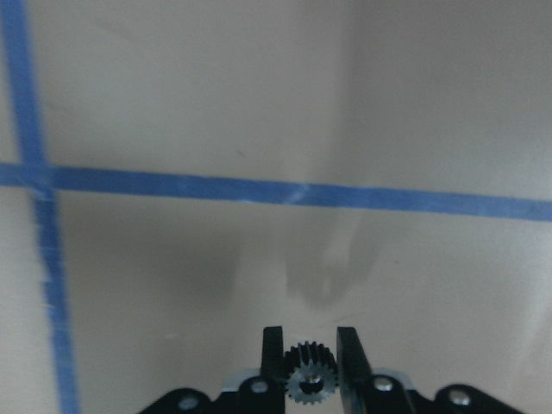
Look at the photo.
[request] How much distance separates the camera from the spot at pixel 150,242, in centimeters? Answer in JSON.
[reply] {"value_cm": 15.9}
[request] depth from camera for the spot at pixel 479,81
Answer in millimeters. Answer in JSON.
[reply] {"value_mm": 148}
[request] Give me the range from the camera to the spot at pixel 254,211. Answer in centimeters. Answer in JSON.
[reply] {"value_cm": 15.8}
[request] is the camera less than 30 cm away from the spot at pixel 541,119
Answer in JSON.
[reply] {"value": true}
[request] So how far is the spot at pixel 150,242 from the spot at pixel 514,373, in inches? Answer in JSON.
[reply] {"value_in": 7.1}
